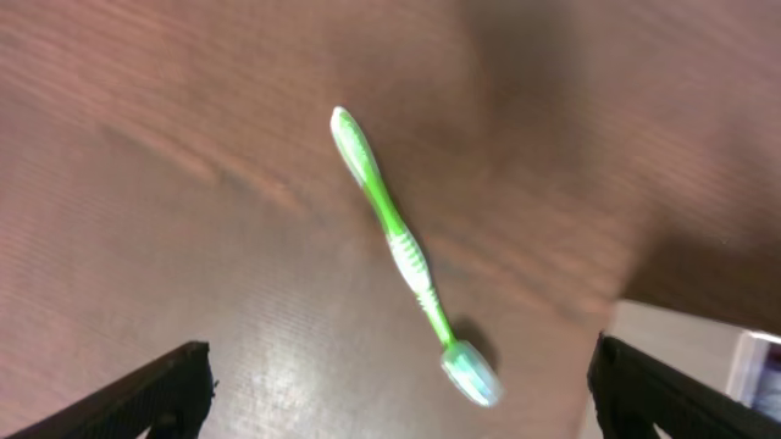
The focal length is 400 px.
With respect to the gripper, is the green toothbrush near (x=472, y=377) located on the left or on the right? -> right
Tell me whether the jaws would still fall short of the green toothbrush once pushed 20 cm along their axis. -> no
